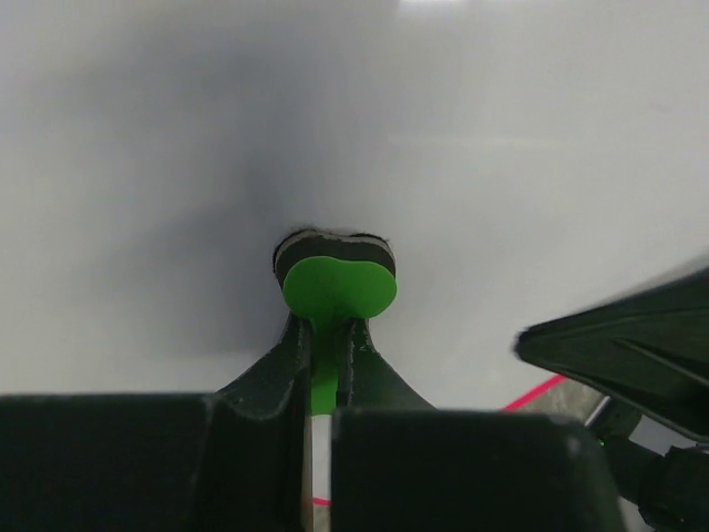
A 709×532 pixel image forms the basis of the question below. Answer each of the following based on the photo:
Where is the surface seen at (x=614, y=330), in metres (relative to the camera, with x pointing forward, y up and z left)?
(0.164, -0.024, -0.100)

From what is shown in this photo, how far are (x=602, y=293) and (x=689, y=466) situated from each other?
40.8 cm

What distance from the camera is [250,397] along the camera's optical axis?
0.076 m

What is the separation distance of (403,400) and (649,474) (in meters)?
0.533

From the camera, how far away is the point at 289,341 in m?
0.110

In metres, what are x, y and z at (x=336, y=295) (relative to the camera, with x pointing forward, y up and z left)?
(0.127, -0.008, 0.005)

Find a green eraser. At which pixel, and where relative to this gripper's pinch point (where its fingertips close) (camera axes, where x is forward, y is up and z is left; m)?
[338, 290], offset (-0.023, 0.011, -0.002)

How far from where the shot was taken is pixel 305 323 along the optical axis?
0.126 meters

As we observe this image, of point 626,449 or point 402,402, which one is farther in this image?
point 626,449

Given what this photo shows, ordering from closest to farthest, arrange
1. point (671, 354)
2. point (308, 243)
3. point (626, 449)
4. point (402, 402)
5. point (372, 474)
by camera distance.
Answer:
point (372, 474) → point (402, 402) → point (308, 243) → point (671, 354) → point (626, 449)

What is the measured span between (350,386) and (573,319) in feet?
0.412

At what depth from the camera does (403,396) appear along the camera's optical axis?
0.077m

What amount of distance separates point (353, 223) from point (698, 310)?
0.127m

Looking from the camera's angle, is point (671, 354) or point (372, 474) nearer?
point (372, 474)

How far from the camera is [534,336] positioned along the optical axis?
176mm

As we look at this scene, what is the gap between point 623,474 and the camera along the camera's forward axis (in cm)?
47.9

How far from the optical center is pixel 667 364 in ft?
0.539

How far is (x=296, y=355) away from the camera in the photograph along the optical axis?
0.100m
